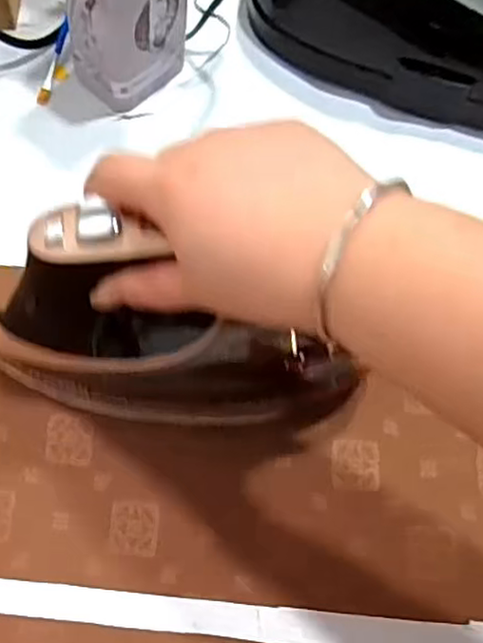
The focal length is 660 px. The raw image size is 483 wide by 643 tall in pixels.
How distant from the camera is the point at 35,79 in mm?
542

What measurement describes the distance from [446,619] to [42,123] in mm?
446

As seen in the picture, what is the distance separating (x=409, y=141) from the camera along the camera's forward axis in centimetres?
52.1

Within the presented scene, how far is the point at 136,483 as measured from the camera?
0.395 meters

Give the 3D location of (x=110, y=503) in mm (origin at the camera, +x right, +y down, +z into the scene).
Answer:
(-81, 114, 389)

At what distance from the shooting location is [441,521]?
0.399m

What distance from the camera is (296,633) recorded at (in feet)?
1.176

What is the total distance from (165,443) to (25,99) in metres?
0.292

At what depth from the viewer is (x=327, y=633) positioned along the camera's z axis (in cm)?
36.2

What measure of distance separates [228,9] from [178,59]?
0.224 feet

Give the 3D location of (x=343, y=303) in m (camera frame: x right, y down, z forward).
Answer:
(0.038, -0.004, 0.264)

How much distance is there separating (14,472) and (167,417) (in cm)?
10.4

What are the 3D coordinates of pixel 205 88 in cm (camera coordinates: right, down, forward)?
(-3.0, -16.6, 55.4)

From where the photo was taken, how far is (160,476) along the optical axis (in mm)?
398

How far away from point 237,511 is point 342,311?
179mm

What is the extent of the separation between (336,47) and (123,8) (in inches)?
6.39

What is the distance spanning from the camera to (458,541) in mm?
394

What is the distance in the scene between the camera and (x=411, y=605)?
0.375 metres
